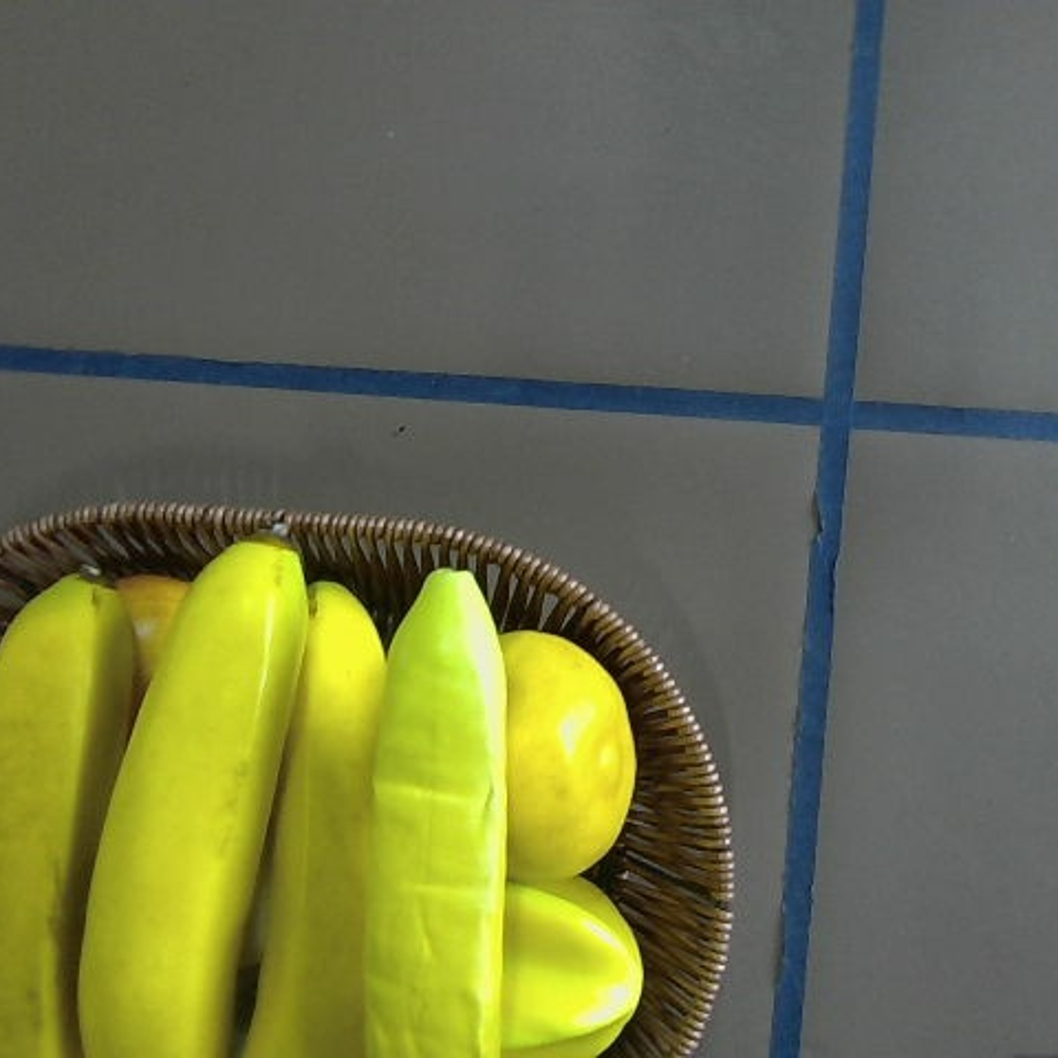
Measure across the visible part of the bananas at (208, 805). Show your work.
True size ≈ 4.1 cm
Endpoints: (115, 788), (269, 817)
Apparent size = √((269 − 115)² + (817 − 788)²) = 157 px
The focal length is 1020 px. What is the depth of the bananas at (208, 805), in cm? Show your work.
Distance from the camera = focal length × true size / apparent size = 1020 × 4.1 / 157 = 26.6 cm
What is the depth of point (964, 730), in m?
0.359
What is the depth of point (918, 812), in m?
0.361
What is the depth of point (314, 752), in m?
0.298
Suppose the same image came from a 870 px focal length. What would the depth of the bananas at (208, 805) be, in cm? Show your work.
Distance from the camera = focal length × true size / apparent size = 870 × 4.1 / 157 = 22.7 cm
